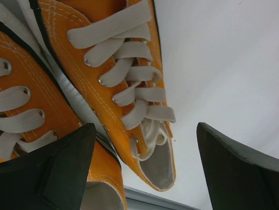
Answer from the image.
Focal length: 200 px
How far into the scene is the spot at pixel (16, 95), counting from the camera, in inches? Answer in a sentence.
The camera is separated from the spot at pixel (16, 95) by 4.3 inches.
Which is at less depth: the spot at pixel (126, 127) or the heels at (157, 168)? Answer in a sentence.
Between the spot at pixel (126, 127) and the heels at (157, 168), the one that comes first in depth is the spot at pixel (126, 127).
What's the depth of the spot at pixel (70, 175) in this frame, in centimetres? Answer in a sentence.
The spot at pixel (70, 175) lies at roughly 10.3 centimetres from the camera.
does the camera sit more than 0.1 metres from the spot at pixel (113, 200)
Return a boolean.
true
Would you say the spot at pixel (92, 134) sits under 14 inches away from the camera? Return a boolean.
true
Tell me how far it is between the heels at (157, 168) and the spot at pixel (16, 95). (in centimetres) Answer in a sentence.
Going straight from the heels at (157, 168) to the spot at pixel (16, 95) covers 15.2 centimetres.
